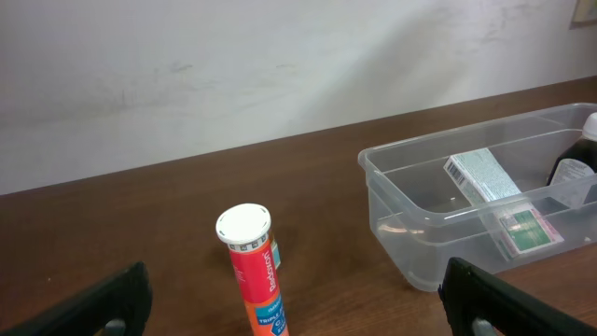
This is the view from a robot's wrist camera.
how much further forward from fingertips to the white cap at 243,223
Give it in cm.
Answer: 7.9
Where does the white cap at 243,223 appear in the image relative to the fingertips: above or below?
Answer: above
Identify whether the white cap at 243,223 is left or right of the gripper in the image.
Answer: left
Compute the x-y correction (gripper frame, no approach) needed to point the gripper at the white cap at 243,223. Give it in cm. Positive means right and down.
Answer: -3.3, 3.8
